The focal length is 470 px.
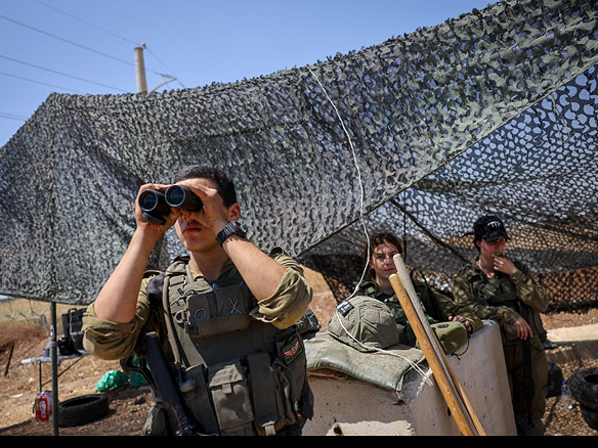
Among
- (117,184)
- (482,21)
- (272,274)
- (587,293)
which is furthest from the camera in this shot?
(587,293)

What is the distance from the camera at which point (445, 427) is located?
8.39ft

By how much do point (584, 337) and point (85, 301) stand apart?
239 inches

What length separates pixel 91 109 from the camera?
3.94m

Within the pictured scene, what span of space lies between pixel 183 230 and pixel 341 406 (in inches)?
59.3

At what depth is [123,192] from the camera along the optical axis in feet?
12.9

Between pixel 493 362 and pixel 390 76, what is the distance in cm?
211

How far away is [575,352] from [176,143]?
17.3 ft

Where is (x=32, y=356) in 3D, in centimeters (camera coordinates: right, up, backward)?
(-653, -324, -1143)

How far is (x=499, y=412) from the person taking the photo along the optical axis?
3.28 meters

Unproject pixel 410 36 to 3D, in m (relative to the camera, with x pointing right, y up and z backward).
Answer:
(0.68, 1.15, -2.83)

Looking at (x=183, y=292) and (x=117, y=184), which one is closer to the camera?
(x=183, y=292)

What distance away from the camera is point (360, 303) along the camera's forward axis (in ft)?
8.91

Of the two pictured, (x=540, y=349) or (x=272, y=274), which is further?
(x=540, y=349)

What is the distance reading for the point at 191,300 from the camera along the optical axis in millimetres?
1471

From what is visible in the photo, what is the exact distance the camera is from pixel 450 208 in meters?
4.43

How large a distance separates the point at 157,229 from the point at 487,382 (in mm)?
2658

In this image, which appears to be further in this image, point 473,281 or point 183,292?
point 473,281

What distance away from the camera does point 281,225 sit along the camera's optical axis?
3.24 metres

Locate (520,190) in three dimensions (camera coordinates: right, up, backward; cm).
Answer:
(184, 28, -387)

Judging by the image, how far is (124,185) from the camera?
3918 mm

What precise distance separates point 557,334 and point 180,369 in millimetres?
6553

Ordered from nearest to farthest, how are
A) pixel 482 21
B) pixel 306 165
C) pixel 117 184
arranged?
pixel 482 21 < pixel 306 165 < pixel 117 184
